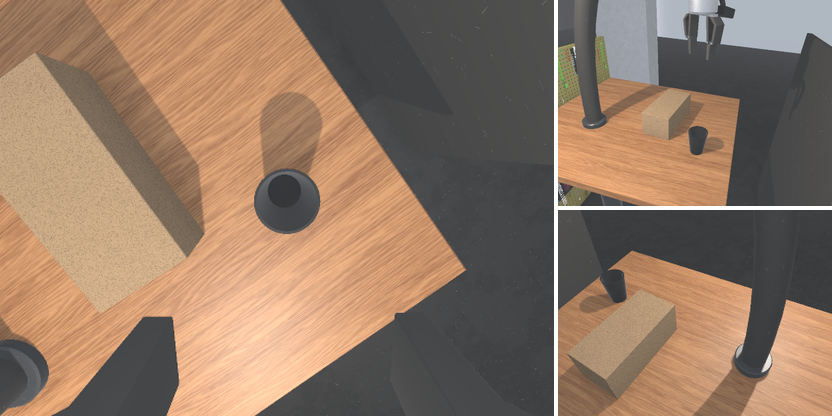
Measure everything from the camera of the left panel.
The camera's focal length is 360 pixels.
For this image, determine the depth of pixel x=5, y=181. In millimetres, please.
Approximately 337 millimeters
Of the box seen at x=77, y=178 and the cup seen at x=287, y=201, is the latter farther from the camera? Write 1 for yes and 0 for no.
1
Camera-to-pixel x=261, y=379 range, in millimetres?
Approximately 487 millimeters
